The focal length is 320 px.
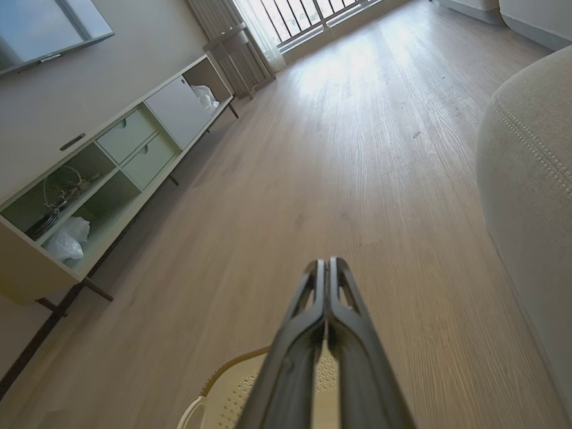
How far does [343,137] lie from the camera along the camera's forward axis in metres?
1.35

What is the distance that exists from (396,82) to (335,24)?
6.758 feet

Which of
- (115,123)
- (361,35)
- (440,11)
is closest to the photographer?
(115,123)

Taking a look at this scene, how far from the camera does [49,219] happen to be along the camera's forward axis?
1310mm

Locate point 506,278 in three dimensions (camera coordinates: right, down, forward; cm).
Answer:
(39.9, 11.7, 53.5)

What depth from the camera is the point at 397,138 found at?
111.2 centimetres

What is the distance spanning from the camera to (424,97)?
48.49 inches

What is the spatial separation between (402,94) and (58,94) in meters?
1.73

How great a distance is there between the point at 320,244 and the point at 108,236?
95.7cm

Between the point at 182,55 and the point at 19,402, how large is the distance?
260.0cm

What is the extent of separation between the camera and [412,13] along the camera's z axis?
238.3cm

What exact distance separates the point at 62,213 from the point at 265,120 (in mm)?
1316

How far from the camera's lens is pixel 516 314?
481mm

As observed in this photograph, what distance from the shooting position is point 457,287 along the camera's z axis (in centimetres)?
57.2

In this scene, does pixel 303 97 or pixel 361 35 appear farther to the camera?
pixel 361 35

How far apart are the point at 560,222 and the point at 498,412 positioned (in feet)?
1.09

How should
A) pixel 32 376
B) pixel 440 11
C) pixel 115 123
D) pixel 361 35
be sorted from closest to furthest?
1. pixel 32 376
2. pixel 115 123
3. pixel 440 11
4. pixel 361 35

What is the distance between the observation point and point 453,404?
0.44m

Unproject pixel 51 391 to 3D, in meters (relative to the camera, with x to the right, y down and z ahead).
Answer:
(-0.764, 0.581, 1.109)

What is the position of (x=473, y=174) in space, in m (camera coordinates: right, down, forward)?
(0.483, -0.102, 0.771)

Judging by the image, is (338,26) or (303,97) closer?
(303,97)

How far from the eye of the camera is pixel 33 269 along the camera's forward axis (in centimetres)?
120.2
